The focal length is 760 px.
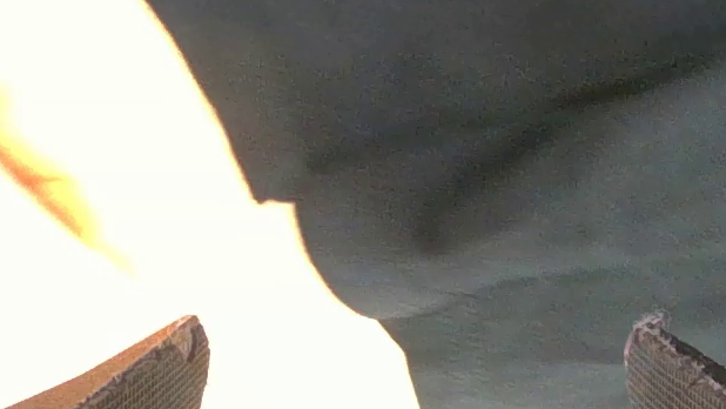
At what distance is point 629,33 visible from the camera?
156 millimetres

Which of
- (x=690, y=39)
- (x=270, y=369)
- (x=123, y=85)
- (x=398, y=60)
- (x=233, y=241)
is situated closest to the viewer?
(x=690, y=39)

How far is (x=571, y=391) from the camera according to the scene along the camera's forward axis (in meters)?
0.224

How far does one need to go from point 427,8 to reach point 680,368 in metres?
0.091

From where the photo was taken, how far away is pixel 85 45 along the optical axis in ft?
0.637

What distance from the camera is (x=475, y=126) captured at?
7.02 inches

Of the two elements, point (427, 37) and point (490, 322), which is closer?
point (427, 37)

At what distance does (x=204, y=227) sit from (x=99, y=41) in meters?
0.058

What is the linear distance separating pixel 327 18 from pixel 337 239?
0.060 metres

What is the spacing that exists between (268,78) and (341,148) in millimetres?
25

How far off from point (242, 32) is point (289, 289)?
8.1cm

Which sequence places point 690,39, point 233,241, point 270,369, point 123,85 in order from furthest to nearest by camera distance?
1. point 270,369
2. point 233,241
3. point 123,85
4. point 690,39

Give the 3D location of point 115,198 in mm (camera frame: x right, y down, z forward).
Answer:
(-70, -2, 224)

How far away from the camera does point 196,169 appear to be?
210 mm

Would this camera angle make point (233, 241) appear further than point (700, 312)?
Yes

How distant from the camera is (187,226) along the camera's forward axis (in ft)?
0.735

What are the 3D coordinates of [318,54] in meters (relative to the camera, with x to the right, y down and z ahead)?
(-0.010, -0.034, 0.178)

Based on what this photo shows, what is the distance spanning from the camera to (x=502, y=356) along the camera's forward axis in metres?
0.223

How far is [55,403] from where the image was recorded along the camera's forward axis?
0.100 m

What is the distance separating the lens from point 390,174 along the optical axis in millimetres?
193

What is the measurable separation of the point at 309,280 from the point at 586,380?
0.286 ft

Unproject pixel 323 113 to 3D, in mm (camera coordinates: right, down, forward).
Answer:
(-9, -22, 188)

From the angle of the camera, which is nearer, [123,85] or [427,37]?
[427,37]
